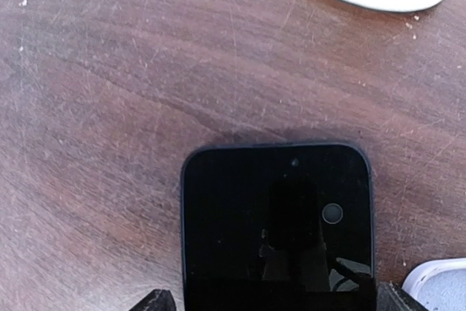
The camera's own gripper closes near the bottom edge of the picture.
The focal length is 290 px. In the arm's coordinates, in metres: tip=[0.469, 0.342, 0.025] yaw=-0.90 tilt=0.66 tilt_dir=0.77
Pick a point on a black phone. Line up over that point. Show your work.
Black phone: pixel (278, 235)
Going straight down, the gripper lands at: (273, 303)
Error right in the picture ≈ 0.003 m
Error up in the picture ≈ 0.026 m
Picture right, in the arm's axes = (cos(yaw), sin(yaw)) = (cos(-0.90), sin(-0.90)) = (0.622, -0.783)
Picture up, in the arm's axes = (-sin(yaw), cos(yaw)) = (0.783, 0.622)
Move = error right · picture right + error up · picture up = 0.003 · (0.622, -0.783) + 0.026 · (0.783, 0.622) = (0.022, 0.014) m
New position = tip + move = (0.469, 0.342) + (0.022, 0.014) = (0.491, 0.356) m
Length of the move = √(0.022² + 0.014²) = 0.026 m
Lined up already (within 0.02 m)? 0.026 ≥ 0.02, so no
